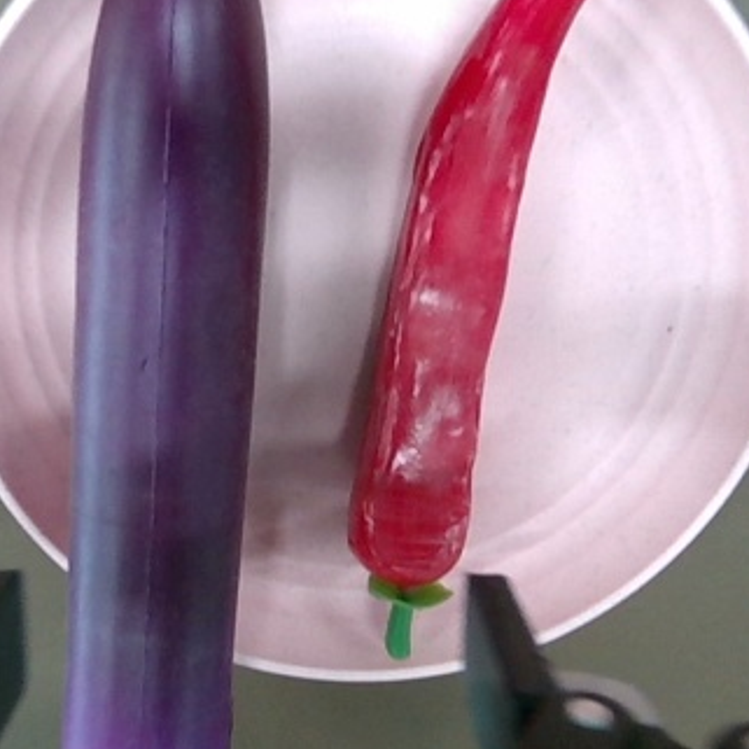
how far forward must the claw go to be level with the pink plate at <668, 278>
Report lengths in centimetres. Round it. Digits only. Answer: 6
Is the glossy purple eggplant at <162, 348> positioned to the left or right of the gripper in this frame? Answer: left
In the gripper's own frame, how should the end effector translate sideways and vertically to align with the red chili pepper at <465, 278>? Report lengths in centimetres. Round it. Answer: 5 to the right, then 6 up
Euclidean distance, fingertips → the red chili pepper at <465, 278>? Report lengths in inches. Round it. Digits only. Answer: 3
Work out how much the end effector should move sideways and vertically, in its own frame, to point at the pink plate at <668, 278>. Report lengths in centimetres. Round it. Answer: 10 to the right, then 5 up
